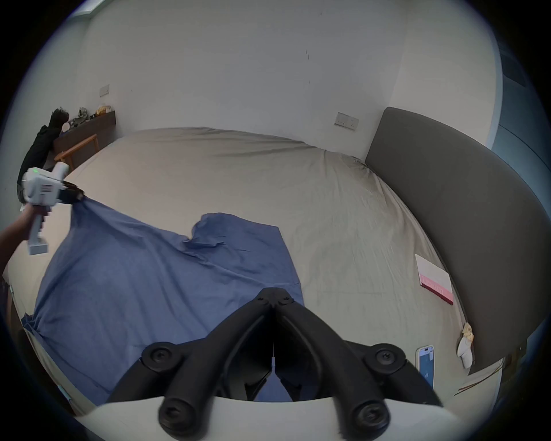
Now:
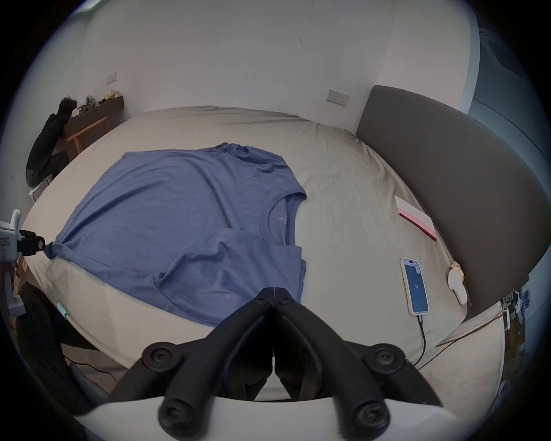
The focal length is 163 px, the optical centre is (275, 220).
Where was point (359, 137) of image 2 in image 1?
[369, 165]
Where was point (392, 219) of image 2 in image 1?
[414, 296]
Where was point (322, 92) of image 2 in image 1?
[330, 115]
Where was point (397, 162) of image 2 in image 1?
[414, 203]
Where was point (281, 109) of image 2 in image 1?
[284, 133]
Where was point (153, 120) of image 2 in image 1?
[140, 144]
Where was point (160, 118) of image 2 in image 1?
[148, 141]
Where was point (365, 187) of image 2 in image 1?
[385, 250]
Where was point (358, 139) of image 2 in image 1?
[368, 168]
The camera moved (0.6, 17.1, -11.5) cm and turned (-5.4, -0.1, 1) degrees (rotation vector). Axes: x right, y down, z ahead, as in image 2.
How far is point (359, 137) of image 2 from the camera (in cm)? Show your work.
In image 1: (369, 165)
Lens distortion: too large to triangulate
Estimated depth: about 110.7 cm
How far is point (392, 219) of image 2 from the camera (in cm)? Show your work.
In image 1: (414, 296)
Lens distortion: too large to triangulate
Estimated depth: about 44.1 cm
